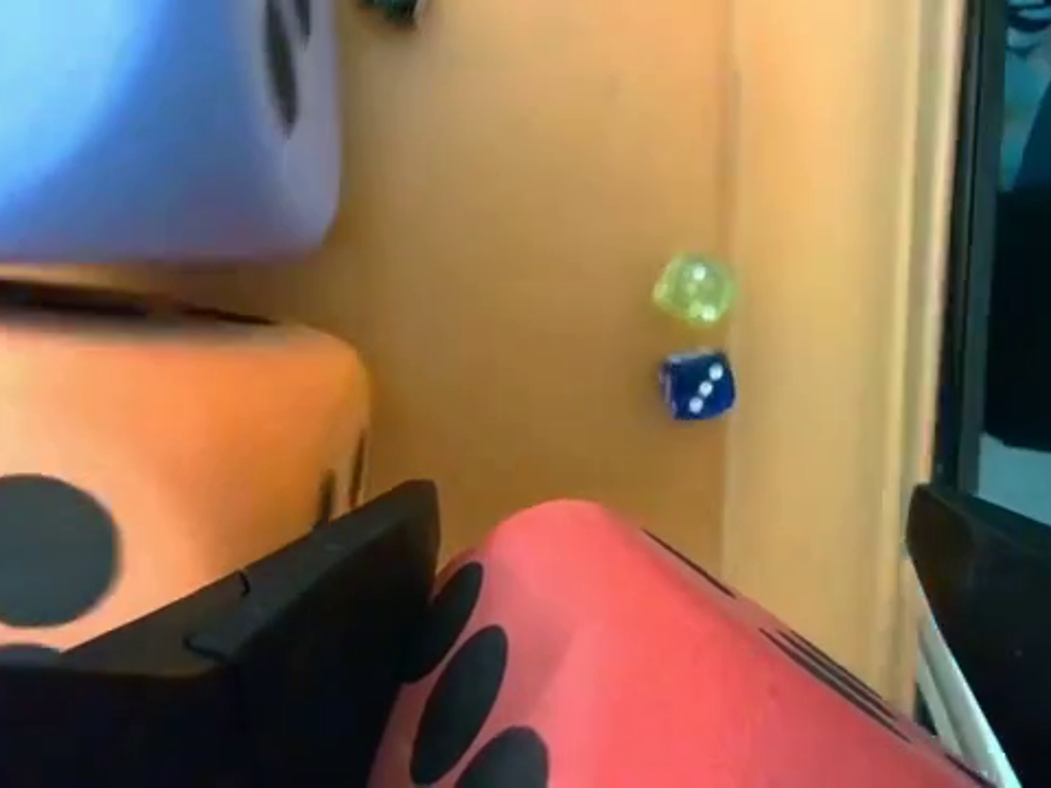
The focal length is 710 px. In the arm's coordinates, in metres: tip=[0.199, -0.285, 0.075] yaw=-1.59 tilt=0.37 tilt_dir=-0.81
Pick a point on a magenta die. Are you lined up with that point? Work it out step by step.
Magenta die: at (647, 655)
Where the gripper would land: (672, 523)
Gap right in the image ~ -0.019 m
Gap up in the image ~ 0.002 m
Image right, in the arm's axes = (cos(yaw), sin(yaw)) = (cos(-1.59), sin(-1.59)) = (-0.019, -1.000)
Image up, in the arm's axes = (-sin(yaw), cos(yaw)) = (1.000, -0.019)
Move = gap right * image right + gap up * image up = -0.019 * (-0.019, -1.000) + 0.002 * (1.000, -0.019) = (0.002, 0.019) m
Target = tip + move = (0.199, -0.285) + (0.002, 0.019) = (0.201, -0.266) m
Length of the move = sqrt(0.002**2 + 0.019**2) = 0.019 m
Lined up (within 0.02 m)? 0.019 < 0.02, so yes
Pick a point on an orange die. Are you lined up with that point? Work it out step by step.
Orange die: at (110, 473)
Where the gripper would land: (672, 523)
Gap right in the image ~ -0.069 m
Gap up in the image ~ 0.015 m
Image right, in the arm's axes = (cos(yaw), sin(yaw)) = (cos(-1.59), sin(-1.59)) = (-0.019, -1.000)
Image up, in the arm's axes = (-sin(yaw), cos(yaw)) = (1.000, -0.019)
Move = gap right * image right + gap up * image up = -0.069 * (-0.019, -1.000) + 0.015 * (1.000, -0.019) = (0.016, 0.069) m
Target = tip + move = (0.199, -0.285) + (0.016, 0.069) = (0.215, -0.216) m
Length of the move = sqrt(0.016**2 + 0.069**2) = 0.071 m
Lined up (within 0.02 m)? 0.071 >= 0.02, so no
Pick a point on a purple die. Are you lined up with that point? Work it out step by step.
Purple die: at (110, 121)
Where the gripper would land: (672, 523)
Gap right in the image ~ -0.068 m
Gap up in the image ~ 0.052 m
Image right, in the arm's axes = (cos(yaw), sin(yaw)) = (cos(-1.59), sin(-1.59)) = (-0.019, -1.000)
Image up, in the arm's axes = (-sin(yaw), cos(yaw)) = (1.000, -0.019)
Move = gap right * image right + gap up * image up = -0.068 * (-0.019, -1.000) + 0.052 * (1.000, -0.019) = (0.053, 0.067) m
Target = tip + move = (0.199, -0.285) + (0.053, 0.067) = (0.252, -0.218) m
Length of the move = sqrt(0.053**2 + 0.067**2) = 0.085 m
Lined up (within 0.02 m)? 0.085 >= 0.02, so no
